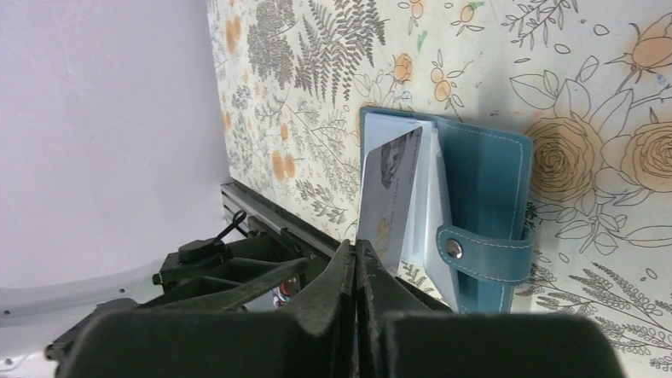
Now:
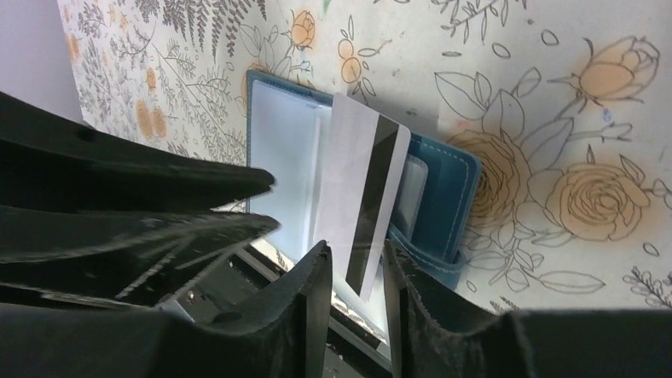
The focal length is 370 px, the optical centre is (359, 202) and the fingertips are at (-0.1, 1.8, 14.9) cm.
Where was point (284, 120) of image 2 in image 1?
[391, 140]
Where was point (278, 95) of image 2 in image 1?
[385, 122]
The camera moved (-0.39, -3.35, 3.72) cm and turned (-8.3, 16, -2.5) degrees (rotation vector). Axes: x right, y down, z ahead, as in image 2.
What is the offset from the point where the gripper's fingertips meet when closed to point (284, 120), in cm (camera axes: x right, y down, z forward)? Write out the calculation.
Match in image 1: (391, 140)
Lens distortion: small
Corrected for the turn = (391, 140) rotated by (8.3, -16, 2.5) degrees = (290, 81)
Shift in y = 81 − 120 = -39 px
Pixels from centre = 81 − 202 = -121 px
Depth = (focal length × move down − pixels from centre × move ahead) ÷ shift = (370 × (-3.35) − (-121) × 3.72) ÷ (-39) = (-1239.5 − (-450.12)) ÷ (-39) = -789.38 ÷ (-39) = 20.2 cm
Right of the camera = (x − centre x) × depth ÷ focal length = (284 − 359) × 20.2 ÷ 370 = -4.1 cm
Down from the camera = (y − centre y) × depth ÷ focal length = (120 − 202) × 20.2 ÷ 370 = -4.5 cm
Offset = (right, down, depth) − fingertips = (-4.1, -4.5, 20.2) − (-0.1, 1.8, 14.9) = (-4.0, -6.3, 5.3) cm
Would the fingertips close on that exact spot? no
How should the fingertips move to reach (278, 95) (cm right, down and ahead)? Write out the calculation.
Match in image 1: (385, 122)
Lens distortion: small
Corrected for the turn = (385, 122) rotated by (8.3, -16, 2.5) degrees = (284, 60)
Shift in y = 60 − 95 = -35 px
Pixels from centre = 60 − 202 = -142 px
Depth = (focal length × move down − pixels from centre × move ahead) ÷ shift = (370 × (-3.35) − (-142) × 3.72) ÷ (-35) = (-1239.5 − (-528.24)) ÷ (-35) = -711.26 ÷ (-35) = 20.3 cm
Right of the camera = (x − centre x) × depth ÷ focal length = (278 − 359) × 20.3 ÷ 370 = -4.4 cm
Down from the camera = (y − centre y) × depth ÷ focal length = (95 − 202) × 20.3 ÷ 370 = -5.9 cm
Offset = (right, down, depth) − fingertips = (-4.4, -5.9, 20.3) − (-0.1, 1.8, 14.9) = (-4.3, -7.7, 5.4) cm
Would the fingertips close on that exact spot? no
